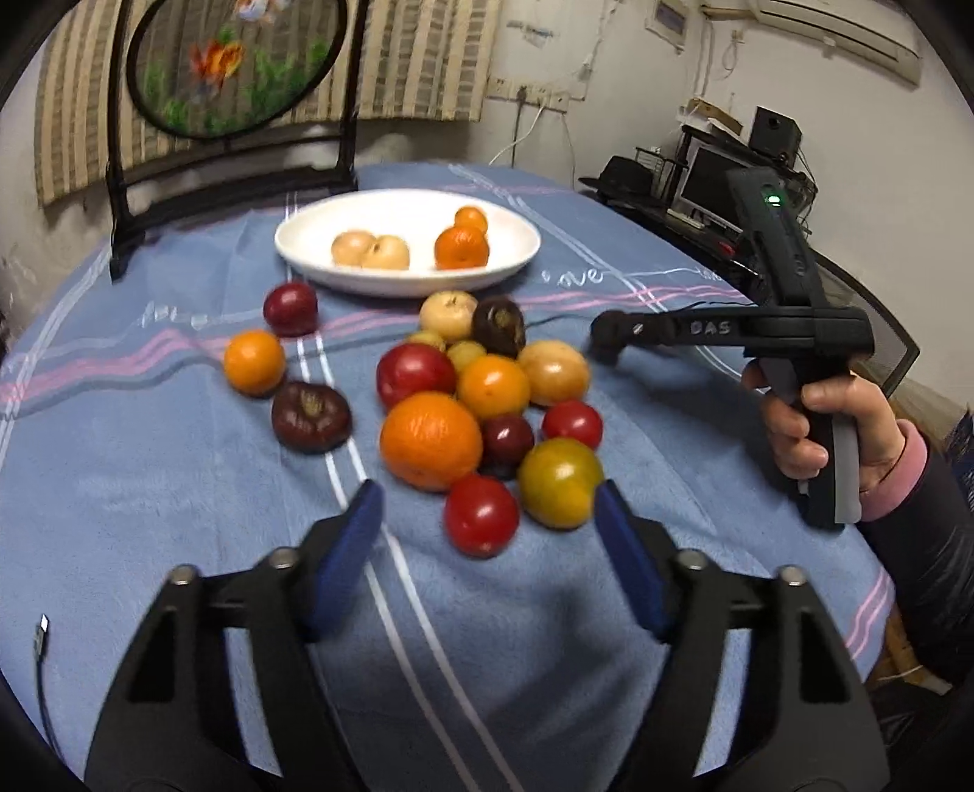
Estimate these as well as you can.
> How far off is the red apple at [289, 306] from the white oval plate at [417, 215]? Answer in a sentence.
distance from the white oval plate at [417, 215] to the red apple at [289, 306] is roughly 0.247 m
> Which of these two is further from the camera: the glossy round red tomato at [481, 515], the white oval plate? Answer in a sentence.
In this photo, of the glossy round red tomato at [481, 515] and the white oval plate, the more distant one is the white oval plate.
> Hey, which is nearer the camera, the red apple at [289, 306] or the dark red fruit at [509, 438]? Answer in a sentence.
Of the red apple at [289, 306] and the dark red fruit at [509, 438], the lower depth value goes to the dark red fruit.
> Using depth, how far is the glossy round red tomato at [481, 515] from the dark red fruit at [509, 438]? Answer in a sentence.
As the crow flies, the glossy round red tomato at [481, 515] to the dark red fruit at [509, 438] is 0.043 m.
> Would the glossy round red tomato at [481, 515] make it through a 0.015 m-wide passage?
No
